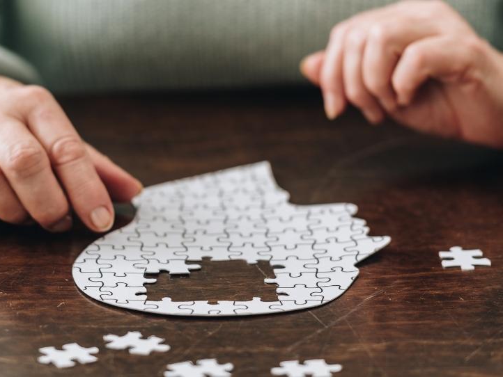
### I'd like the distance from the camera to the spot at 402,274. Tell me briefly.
67.4 cm or so.

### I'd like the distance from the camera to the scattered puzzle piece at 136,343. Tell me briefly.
60.6 cm or so.

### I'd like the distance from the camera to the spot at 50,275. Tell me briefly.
68.2 cm or so.

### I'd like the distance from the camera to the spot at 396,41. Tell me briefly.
83.2 cm or so.

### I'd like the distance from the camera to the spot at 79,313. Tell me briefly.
63.7 cm or so.

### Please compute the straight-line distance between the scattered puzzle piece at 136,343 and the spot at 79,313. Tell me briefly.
~4.2 cm

